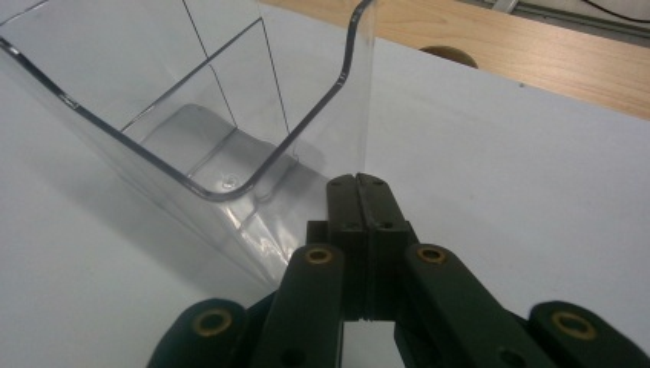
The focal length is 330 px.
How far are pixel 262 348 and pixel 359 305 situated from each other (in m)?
0.04

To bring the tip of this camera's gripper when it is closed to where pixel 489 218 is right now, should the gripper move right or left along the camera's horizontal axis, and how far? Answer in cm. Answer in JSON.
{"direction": "right", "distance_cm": 6.7}

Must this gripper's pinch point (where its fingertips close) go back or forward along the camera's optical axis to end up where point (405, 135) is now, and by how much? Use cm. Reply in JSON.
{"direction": "forward", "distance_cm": 6.8}

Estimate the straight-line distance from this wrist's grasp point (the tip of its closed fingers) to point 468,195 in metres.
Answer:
0.08

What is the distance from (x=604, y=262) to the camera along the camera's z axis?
13.8cm

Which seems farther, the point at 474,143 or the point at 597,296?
the point at 474,143

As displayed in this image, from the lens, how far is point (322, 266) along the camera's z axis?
6.9cm

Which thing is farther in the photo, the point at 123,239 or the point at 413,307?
the point at 123,239

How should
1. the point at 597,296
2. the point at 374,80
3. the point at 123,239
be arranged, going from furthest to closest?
the point at 374,80 > the point at 123,239 > the point at 597,296

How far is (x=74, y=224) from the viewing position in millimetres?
165

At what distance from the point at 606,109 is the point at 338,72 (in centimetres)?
15.1

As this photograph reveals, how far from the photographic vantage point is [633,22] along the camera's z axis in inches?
48.91

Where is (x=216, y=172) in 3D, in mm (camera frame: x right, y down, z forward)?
(-57, -6, 176)

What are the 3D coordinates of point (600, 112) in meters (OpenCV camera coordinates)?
(0.150, -0.039, 0.180)

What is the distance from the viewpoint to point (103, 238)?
160mm

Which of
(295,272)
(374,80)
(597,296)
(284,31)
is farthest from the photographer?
(284,31)

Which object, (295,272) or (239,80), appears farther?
(239,80)

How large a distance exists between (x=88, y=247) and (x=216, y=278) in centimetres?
6.8

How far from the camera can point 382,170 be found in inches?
6.67

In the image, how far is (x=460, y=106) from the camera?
18.9cm

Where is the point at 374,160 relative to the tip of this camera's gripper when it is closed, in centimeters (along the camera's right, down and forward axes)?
(1.7, -1.9, 6.1)

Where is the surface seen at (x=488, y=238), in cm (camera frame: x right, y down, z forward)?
(7.2, 2.4, 14.7)

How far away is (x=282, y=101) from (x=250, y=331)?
0.16 metres

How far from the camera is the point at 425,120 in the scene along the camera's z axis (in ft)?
0.61

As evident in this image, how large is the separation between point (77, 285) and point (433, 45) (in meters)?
0.27

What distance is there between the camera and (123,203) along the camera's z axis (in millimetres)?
170
